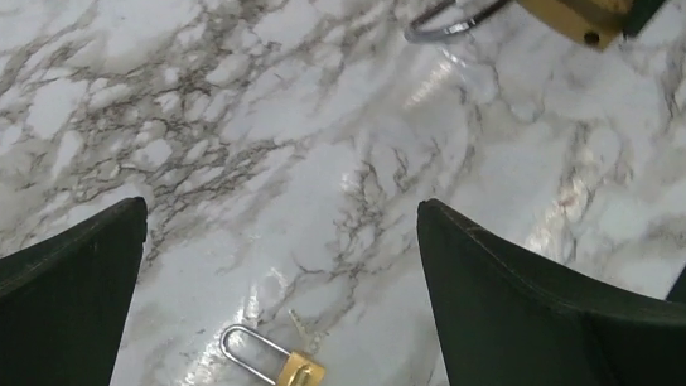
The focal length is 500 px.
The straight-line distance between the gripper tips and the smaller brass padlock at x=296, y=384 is 0.222 metres.
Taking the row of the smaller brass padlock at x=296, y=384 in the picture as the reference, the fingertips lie above it.
